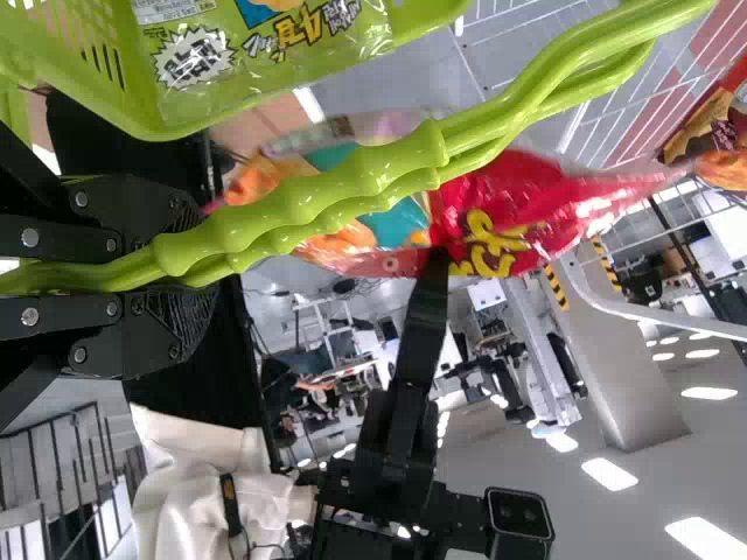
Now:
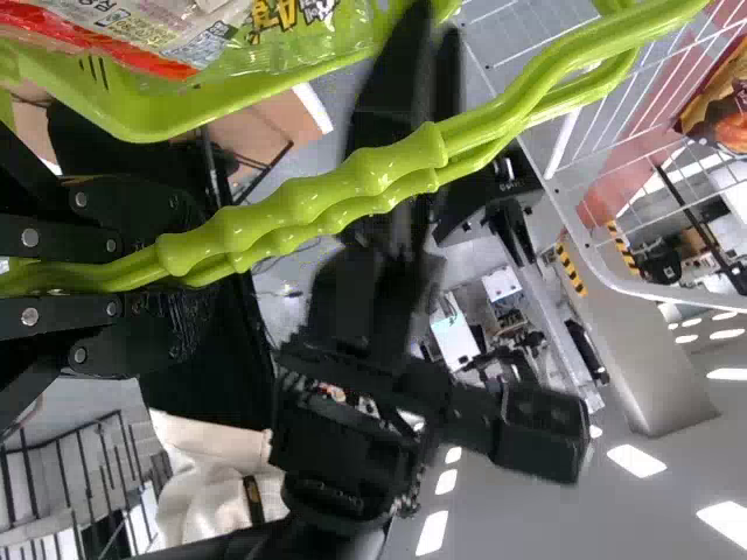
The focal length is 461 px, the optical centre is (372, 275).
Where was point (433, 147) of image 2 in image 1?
moved
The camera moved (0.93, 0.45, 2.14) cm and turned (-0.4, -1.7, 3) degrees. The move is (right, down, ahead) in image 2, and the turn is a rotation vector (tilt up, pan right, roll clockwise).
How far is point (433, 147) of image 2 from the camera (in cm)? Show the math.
Same point in image 1: it moved, so can't triangulate
Estimated depth ≈ 14.2 cm
